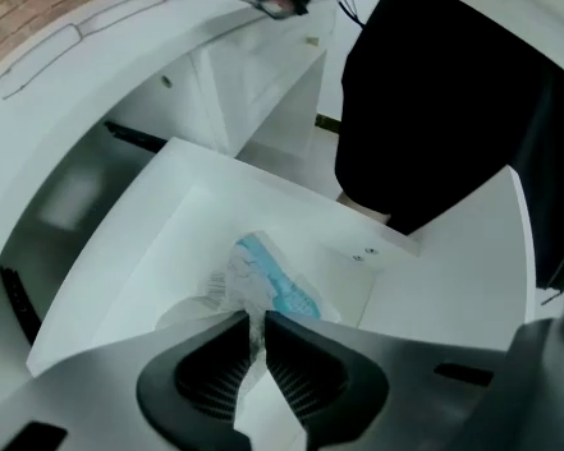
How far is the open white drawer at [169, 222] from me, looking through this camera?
about 9.3 inches
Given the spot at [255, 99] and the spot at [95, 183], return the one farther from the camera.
the spot at [95, 183]
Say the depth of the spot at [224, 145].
about 8.4 inches
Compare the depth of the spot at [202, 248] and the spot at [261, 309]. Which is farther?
the spot at [202, 248]
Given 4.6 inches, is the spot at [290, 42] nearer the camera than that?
no
